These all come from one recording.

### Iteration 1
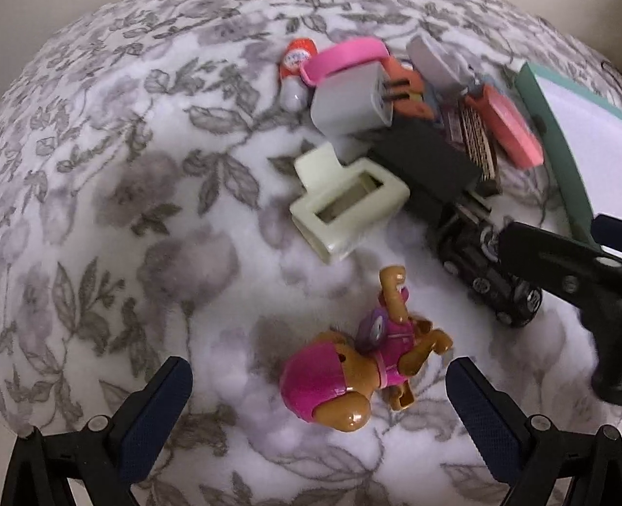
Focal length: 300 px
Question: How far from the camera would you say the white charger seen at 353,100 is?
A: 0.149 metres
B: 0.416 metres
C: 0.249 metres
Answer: A

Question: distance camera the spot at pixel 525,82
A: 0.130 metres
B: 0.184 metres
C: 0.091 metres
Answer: B


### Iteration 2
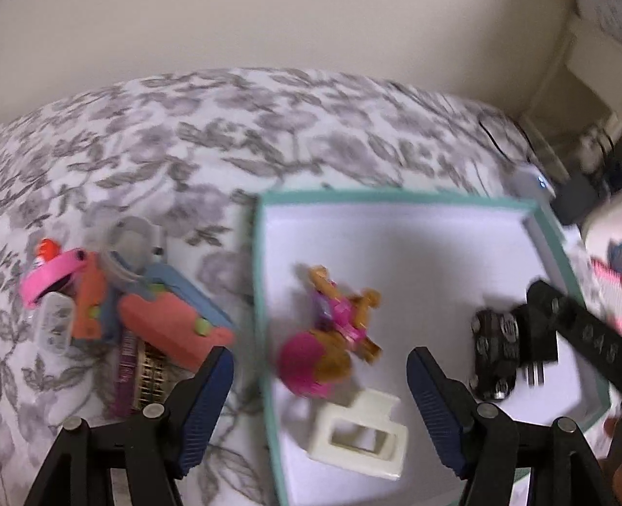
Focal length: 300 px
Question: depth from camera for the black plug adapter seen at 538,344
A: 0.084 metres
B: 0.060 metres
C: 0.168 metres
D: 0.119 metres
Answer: C

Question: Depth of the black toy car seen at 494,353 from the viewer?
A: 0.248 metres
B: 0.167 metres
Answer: B

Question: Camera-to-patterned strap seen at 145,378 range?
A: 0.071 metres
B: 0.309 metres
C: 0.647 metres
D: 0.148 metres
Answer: D


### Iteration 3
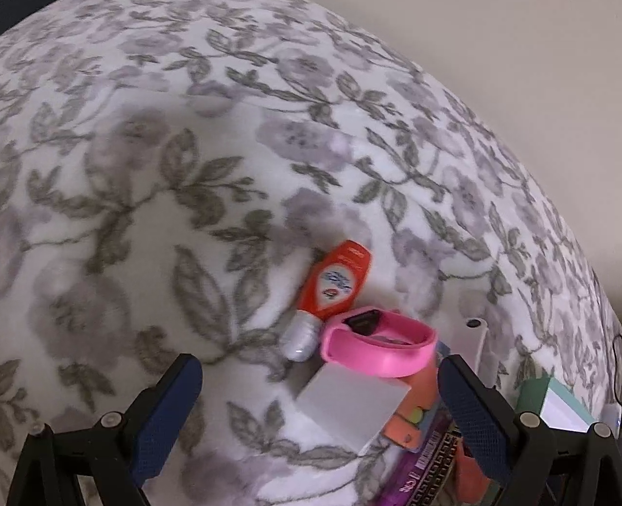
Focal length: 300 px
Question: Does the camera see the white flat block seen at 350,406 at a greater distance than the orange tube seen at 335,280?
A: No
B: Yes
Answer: A

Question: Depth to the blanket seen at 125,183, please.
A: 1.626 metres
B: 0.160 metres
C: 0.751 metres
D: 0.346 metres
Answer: B


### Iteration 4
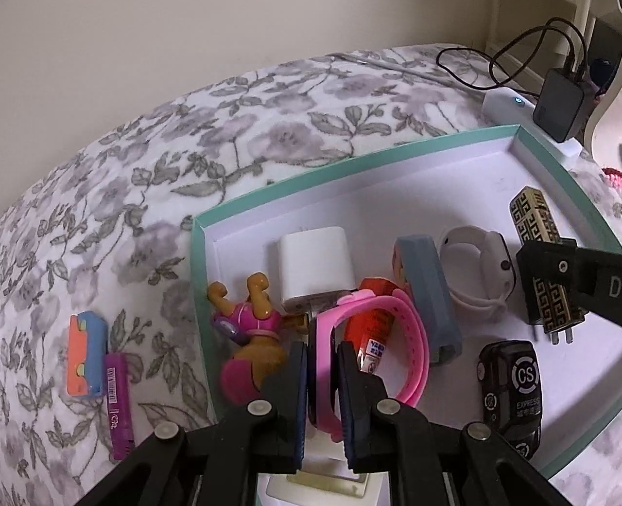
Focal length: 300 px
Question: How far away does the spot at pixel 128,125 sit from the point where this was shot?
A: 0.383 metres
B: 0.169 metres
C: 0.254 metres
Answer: A

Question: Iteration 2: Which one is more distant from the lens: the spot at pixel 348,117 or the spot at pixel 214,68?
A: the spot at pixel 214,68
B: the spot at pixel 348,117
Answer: A

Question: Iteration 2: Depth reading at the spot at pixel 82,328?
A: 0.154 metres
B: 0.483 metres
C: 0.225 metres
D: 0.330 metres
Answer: A

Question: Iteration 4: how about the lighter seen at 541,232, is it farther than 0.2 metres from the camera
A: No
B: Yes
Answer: A

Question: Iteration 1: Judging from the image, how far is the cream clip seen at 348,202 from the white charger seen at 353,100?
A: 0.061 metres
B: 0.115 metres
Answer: A

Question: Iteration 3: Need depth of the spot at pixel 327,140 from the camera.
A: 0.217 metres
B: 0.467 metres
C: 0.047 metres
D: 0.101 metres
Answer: A

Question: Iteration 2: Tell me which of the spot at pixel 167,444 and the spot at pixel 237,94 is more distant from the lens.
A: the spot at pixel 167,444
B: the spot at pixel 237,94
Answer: B

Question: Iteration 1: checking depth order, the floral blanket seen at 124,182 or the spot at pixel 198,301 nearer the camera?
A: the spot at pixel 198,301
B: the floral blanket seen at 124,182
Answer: A

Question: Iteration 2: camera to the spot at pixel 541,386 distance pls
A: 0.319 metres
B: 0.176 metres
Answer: B

